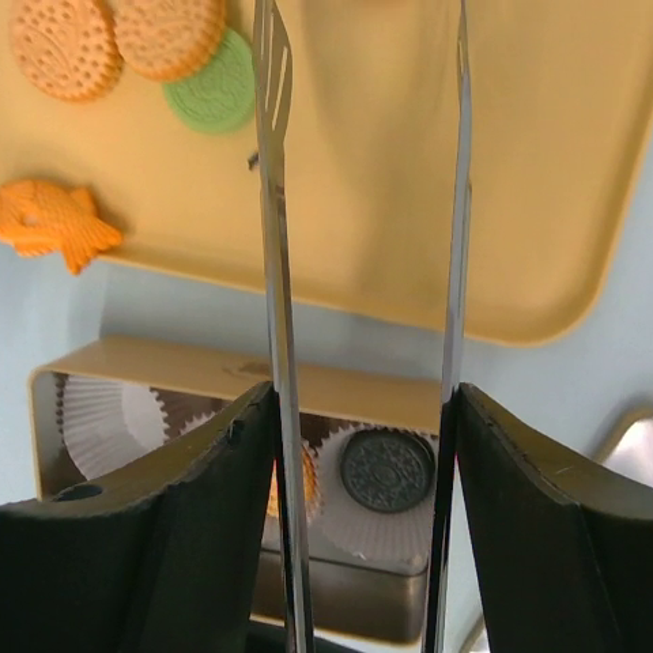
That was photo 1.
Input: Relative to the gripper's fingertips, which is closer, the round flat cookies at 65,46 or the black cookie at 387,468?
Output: black cookie
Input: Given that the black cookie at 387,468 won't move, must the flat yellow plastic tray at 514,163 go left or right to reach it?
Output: left
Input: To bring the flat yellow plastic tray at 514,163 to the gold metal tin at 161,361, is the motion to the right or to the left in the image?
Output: left
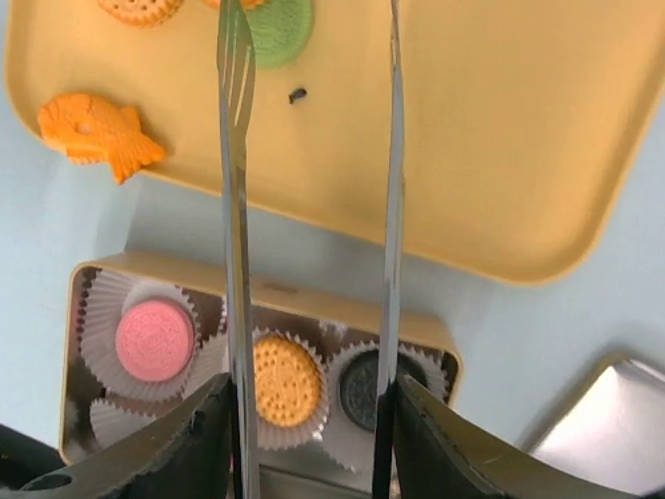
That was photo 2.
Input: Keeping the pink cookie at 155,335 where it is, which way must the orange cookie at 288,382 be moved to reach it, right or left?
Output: left
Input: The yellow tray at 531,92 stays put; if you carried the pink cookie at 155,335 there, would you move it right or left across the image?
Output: right
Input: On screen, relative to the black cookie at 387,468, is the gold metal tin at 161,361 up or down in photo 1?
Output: up
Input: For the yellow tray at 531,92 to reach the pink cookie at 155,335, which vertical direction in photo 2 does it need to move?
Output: down
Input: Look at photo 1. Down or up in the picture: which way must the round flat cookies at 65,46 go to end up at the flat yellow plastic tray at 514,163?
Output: down
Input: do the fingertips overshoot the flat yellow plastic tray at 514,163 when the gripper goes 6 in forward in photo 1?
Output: Yes.
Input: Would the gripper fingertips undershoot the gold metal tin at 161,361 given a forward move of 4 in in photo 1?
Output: No.
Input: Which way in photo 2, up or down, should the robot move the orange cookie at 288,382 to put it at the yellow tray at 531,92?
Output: up
